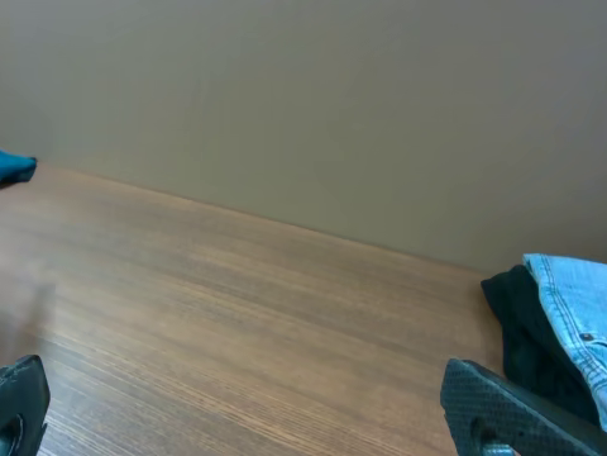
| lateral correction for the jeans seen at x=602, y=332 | Right. |
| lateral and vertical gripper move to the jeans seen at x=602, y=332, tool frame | 29.7 centimeters right, 15.5 centimeters down. |
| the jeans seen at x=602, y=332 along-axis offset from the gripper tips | 20.9 centimeters. |
